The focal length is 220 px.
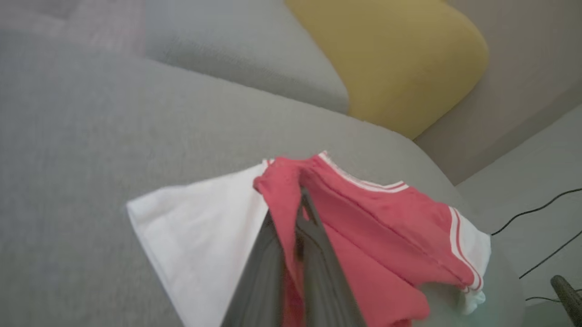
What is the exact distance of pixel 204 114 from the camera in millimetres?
243

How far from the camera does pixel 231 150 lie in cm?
22.6

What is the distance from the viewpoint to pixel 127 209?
14.5 centimetres

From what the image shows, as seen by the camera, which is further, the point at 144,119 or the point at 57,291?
the point at 144,119

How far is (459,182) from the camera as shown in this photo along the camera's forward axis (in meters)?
0.865

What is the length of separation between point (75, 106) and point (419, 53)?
29.47 inches

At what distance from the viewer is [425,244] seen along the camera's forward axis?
237 mm

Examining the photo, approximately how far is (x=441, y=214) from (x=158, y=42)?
0.602 meters

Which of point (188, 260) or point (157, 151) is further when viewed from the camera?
point (157, 151)

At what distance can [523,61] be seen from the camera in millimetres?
642

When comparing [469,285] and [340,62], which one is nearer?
[469,285]

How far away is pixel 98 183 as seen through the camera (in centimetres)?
14.6

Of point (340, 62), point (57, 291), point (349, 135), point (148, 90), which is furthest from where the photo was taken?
point (340, 62)

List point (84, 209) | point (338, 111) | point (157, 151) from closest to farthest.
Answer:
point (84, 209) → point (157, 151) → point (338, 111)

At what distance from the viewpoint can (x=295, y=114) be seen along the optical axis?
0.353 metres

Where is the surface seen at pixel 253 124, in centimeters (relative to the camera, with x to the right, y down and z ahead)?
(-4.6, -6.1, 27.6)

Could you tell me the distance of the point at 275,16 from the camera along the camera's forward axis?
0.765 m

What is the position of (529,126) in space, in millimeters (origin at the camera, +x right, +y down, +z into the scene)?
(755, -148, 664)

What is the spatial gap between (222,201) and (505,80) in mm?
951

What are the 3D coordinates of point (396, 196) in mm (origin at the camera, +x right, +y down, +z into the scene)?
(148, 33, 309)

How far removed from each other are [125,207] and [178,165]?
0.051 meters

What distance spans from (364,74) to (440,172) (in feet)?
1.300

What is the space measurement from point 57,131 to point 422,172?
22.67 inches
